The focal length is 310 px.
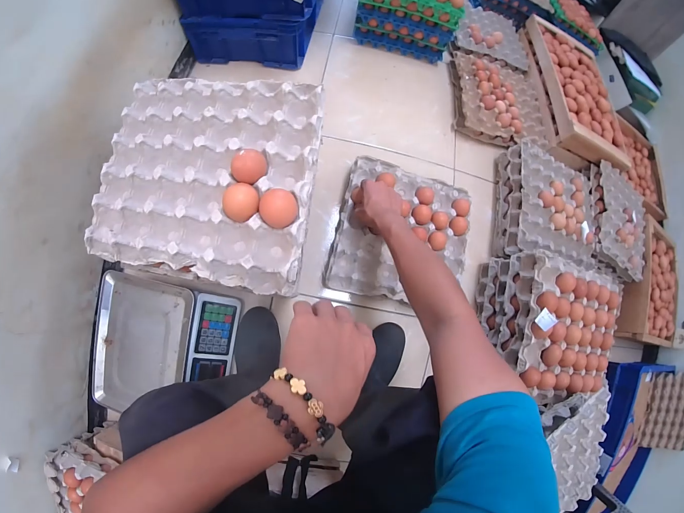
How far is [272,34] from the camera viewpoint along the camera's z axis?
628 millimetres

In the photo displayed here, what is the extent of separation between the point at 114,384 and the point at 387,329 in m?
0.641

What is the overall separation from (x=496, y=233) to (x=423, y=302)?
0.495m

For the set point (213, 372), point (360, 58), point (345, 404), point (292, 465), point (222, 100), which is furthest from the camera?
point (360, 58)

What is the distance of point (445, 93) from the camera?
0.840 metres

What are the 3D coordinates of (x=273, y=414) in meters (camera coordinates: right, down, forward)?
(-0.041, 0.101, 0.178)

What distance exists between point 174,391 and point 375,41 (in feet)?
3.274

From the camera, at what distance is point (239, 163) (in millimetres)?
331

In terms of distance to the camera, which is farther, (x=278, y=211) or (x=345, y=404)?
(x=278, y=211)

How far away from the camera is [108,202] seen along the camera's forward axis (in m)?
0.332

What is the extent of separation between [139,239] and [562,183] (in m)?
0.932

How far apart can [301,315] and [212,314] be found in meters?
0.430

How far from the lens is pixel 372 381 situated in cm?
59.9

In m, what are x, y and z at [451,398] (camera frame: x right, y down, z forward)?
(0.106, 0.131, 0.258)

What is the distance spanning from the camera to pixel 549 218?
658 mm

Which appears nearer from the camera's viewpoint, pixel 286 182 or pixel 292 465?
pixel 286 182

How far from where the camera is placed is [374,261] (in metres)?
0.662

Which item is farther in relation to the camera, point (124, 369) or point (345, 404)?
point (124, 369)

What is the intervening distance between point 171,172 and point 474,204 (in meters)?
0.731

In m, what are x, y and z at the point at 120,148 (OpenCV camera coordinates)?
(-0.306, -0.155, 0.339)

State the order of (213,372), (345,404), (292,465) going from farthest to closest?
(213,372) → (292,465) → (345,404)

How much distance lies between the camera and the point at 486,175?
2.680 ft

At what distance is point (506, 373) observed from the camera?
0.258 m
